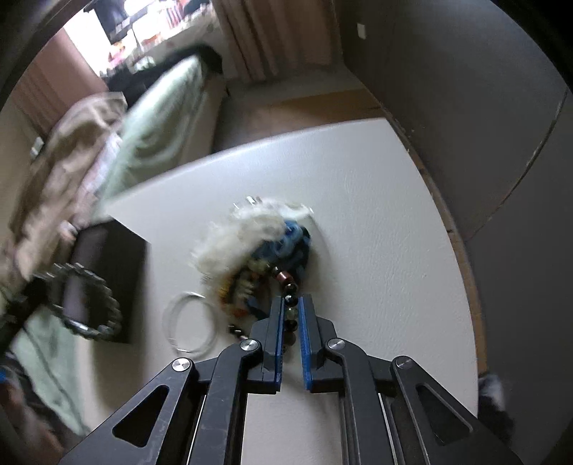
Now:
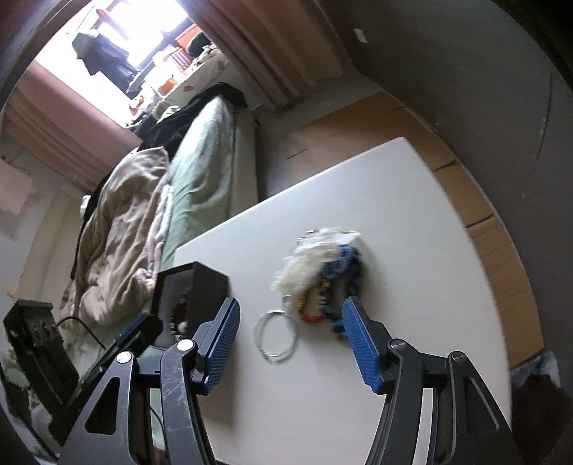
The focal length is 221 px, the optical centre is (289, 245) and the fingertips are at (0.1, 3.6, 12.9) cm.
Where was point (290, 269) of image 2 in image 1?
[216, 241]
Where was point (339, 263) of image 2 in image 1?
[281, 244]
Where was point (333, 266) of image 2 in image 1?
[273, 247]
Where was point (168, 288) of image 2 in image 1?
[82, 250]
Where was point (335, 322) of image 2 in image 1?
[260, 320]
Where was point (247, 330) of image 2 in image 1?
[157, 313]
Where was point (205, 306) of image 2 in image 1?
[114, 276]
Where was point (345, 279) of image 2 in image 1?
[286, 267]
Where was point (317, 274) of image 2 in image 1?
[250, 254]
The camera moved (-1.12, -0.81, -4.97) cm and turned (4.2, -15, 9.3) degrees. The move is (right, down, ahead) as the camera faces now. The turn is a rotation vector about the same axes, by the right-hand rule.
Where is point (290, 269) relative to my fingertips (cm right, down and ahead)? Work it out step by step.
Match in image 1: (216, 241)
Lens distortion: too large to triangulate
Depth by eye ~ 20.6 cm
Right of the camera = (x - centre x) * depth / focal length = (290 - 289) * 20.6 / 221 = 0.1 cm
Down from the camera = (y - centre y) * depth / focal length = (269 - 245) * 20.6 / 221 = 2.2 cm
Offset = (right, down, depth) - fingertips = (0.1, 2.2, 20.6) - (0.1, 3.6, 12.9) = (0.0, -1.4, 7.7) cm
Would the fingertips close on that exact spot? no
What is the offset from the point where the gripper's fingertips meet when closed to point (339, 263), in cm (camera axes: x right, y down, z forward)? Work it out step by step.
Match in image 1: (281, 244)
Lens distortion: small
Without the rotation = (281, 244) rotated by (-4.2, 15, -9.3) degrees = (341, 257)
Shift in y = 257 - 263 = -6 px, too small to triangulate
Depth by eye ~ 19.5 cm
Right of the camera = (x - centre x) * depth / focal length = (339 - 289) * 19.5 / 221 = 4.4 cm
Down from the camera = (y - centre y) * depth / focal length = (263 - 245) * 19.5 / 221 = 1.6 cm
Offset = (right, down, depth) - fingertips = (4.4, 1.6, 19.5) - (0.1, 3.6, 12.9) = (4.3, -2.0, 6.6) cm
Would the fingertips close on that exact spot? no
